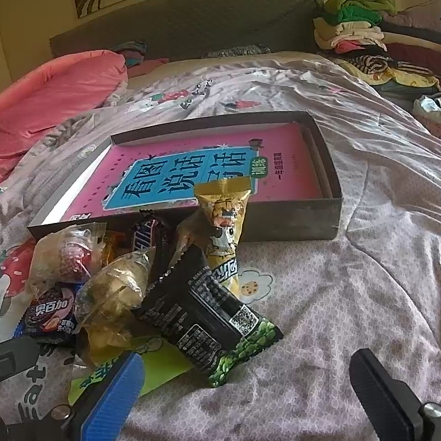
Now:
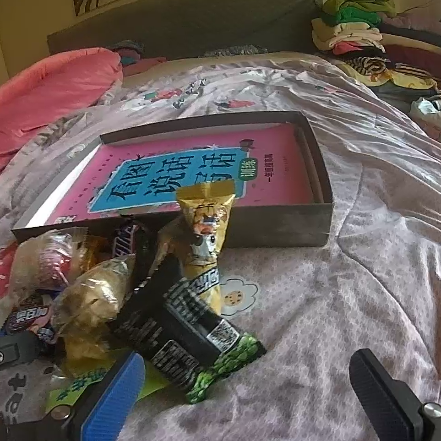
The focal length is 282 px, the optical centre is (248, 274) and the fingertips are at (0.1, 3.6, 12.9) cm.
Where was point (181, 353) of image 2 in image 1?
[205, 337]
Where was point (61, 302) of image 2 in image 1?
[85, 292]
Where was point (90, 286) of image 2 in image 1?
[116, 275]
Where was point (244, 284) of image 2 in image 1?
[259, 275]
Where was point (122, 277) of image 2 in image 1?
[144, 268]
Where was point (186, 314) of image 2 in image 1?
[210, 300]
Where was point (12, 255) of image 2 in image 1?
[30, 251]
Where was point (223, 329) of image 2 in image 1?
[244, 314]
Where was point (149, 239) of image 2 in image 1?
[168, 233]
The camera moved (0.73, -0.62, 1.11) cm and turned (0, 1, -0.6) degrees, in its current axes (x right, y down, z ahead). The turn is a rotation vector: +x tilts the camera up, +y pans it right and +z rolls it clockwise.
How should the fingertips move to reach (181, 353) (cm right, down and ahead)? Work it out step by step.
Same point in image 1: (205, 337)
Lens distortion: too large to triangulate
Estimated depth ~ 13.2 cm
Right of the camera ~ -3.3 cm
Down from the camera ~ 3.9 cm
From the fingertips = (right, down, depth) - fingertips = (-3.3, 3.9, 13.2) - (0.1, 3.6, 12.9) = (-3.4, 0.3, 0.3) cm
Would the fingertips close on that exact spot? maybe
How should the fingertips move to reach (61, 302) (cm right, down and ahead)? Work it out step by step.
Same point in image 1: (85, 292)
Lens distortion: too large to triangulate
Estimated depth ~ 13.6 cm
Right of the camera ~ -10.9 cm
Down from the camera ~ 1.6 cm
From the fingertips = (right, down, depth) - fingertips = (-10.9, 1.6, 13.6) - (0.1, 3.6, 12.9) = (-11.0, -2.0, 0.7) cm
Would the fingertips close on that exact spot? no
